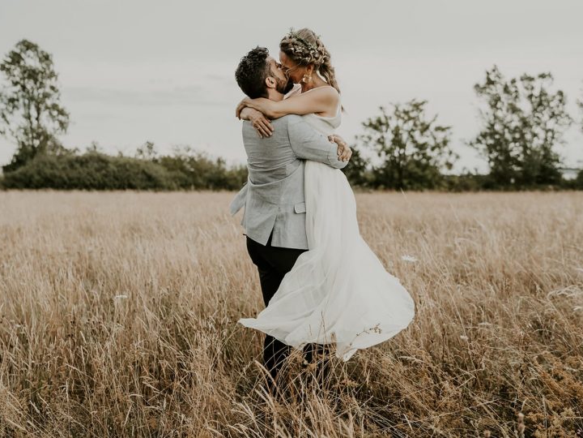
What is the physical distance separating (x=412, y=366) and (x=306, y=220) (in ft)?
4.04

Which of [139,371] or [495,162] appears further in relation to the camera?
[495,162]

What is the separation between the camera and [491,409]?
2608 millimetres

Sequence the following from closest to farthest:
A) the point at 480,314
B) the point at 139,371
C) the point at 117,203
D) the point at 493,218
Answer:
the point at 139,371
the point at 480,314
the point at 493,218
the point at 117,203

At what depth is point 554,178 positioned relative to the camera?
109 feet

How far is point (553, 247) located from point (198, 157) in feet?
104

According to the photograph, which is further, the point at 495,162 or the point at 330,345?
the point at 495,162

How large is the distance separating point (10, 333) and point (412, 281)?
3.38 m

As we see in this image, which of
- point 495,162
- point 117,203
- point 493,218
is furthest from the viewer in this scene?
point 495,162

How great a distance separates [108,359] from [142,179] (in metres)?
30.4

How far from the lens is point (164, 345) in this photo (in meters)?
3.28

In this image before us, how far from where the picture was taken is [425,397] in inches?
105

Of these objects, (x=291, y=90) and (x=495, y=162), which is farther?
(x=495, y=162)

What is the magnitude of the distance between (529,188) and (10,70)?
123 feet

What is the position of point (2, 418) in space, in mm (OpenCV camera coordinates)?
(-1555, 1068, 2562)

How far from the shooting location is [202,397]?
108 inches

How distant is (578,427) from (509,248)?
3.38 metres

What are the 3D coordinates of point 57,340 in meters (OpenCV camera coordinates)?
(-1.67, 0.86, 3.40)

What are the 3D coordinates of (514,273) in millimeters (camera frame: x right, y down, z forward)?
(2289, 560, 4848)

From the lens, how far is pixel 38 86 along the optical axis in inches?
1384

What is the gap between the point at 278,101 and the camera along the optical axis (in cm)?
262

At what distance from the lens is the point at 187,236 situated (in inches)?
295

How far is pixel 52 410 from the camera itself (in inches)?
106
